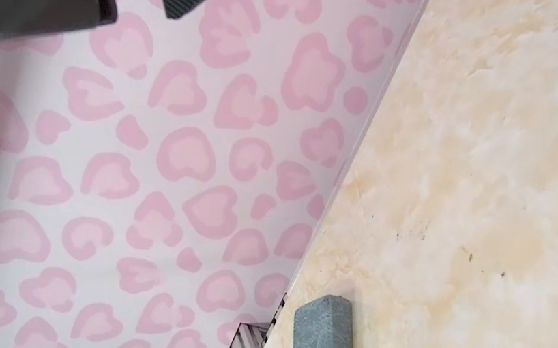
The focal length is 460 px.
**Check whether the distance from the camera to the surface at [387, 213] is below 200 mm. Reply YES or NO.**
NO

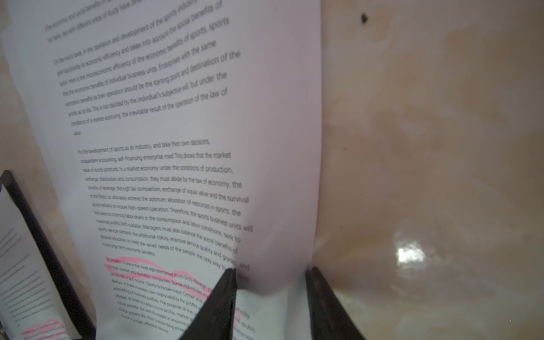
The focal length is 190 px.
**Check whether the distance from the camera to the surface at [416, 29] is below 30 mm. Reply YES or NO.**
NO

